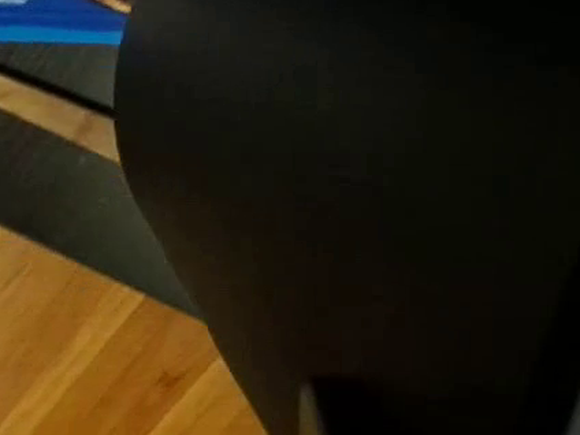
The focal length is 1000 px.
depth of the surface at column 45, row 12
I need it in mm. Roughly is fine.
455mm

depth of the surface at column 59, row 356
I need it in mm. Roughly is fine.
1561mm

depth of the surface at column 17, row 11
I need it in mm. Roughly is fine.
450mm

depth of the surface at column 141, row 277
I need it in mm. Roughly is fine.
610mm

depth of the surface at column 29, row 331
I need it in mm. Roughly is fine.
1511mm

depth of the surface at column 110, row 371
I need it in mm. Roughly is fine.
1615mm

